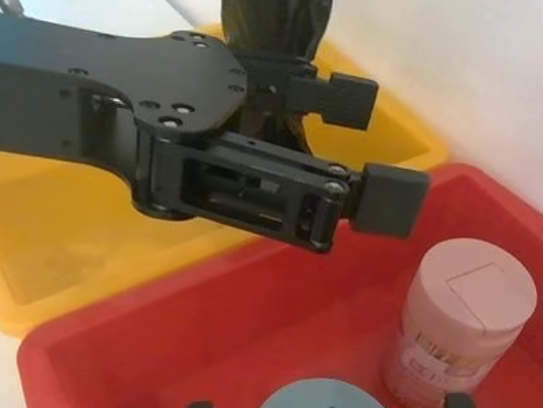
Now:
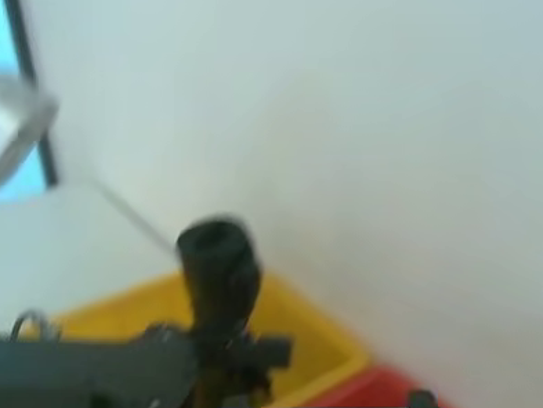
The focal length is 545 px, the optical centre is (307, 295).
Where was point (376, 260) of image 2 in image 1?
[487, 11]
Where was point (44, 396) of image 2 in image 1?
[4, 78]
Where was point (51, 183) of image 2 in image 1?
out of view
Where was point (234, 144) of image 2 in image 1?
out of view
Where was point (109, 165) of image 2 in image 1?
out of view
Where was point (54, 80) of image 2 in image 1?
out of view
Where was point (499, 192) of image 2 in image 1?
out of view
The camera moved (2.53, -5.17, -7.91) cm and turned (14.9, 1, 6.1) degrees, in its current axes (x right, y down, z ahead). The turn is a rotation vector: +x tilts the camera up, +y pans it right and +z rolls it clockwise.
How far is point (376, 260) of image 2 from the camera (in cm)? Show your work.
Same point in image 1: (487, 11)
Lens distortion: small
Without the rotation = (487, 11) rotated by (-14.9, -1, -6.1) degrees = (439, 159)
Disparity in y = 159 - 260 = -101 px
Pixels from centre = 159 - 295 = -136 px
Depth = (focal length * move down - pixels from centre * move ahead) / disparity = (545 * (-5.17) - (-136) * (-7.91)) / (-101) = (-2817.65 - 1075.76) / (-101) = -3893.41 / (-101) = 38.5 cm
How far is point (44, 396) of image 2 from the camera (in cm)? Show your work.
Same point in image 1: (4, 78)
Lens distortion: small
Without the rotation = (4, 78) rotated by (-14.9, -1, -6.1) degrees = (-4, 260)
Disparity in y = 260 - 396 = -136 px
Pixels from centre = 260 - 295 = -35 px
Depth = (focal length * move down - pixels from centre * move ahead) / disparity = (545 * (-5.17) - (-35) * (-7.91)) / (-136) = (-2817.65 - 276.85) / (-136) = -3094.5 / (-136) = 22.8 cm
